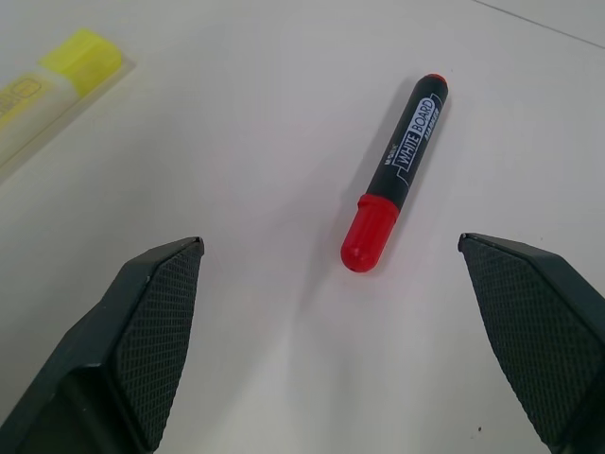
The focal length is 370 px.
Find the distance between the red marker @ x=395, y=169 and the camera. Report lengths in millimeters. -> Roughly 178 mm from the viewpoint.
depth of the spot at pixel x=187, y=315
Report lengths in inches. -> The spot at pixel x=187, y=315 sits about 3.4 in away.
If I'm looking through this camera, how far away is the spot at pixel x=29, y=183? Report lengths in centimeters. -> About 17.7 cm from the camera.
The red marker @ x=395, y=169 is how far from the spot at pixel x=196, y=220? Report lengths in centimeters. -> 9.7 cm or so.
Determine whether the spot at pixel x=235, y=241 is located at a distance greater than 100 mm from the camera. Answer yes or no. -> Yes.
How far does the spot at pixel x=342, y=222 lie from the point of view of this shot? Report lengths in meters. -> Approximately 0.176 m.
